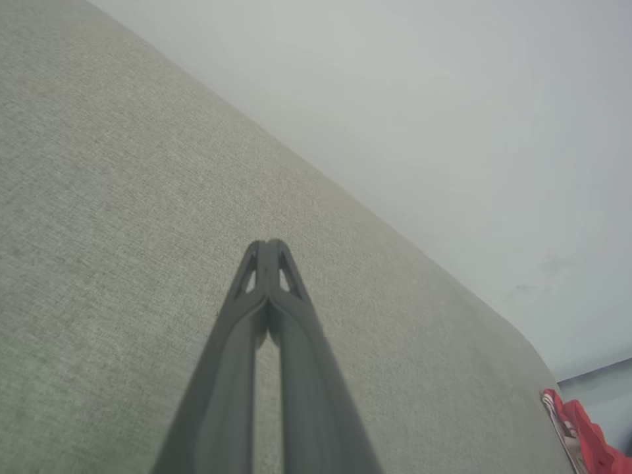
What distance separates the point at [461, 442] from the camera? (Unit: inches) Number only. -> 11.5
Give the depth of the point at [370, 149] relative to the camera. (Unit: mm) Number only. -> 635
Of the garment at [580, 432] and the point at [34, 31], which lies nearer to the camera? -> point at [34, 31]
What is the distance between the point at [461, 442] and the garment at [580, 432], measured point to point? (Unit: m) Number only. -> 0.278
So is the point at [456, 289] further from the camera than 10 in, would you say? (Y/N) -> Y
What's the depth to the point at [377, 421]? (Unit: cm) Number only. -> 23.8
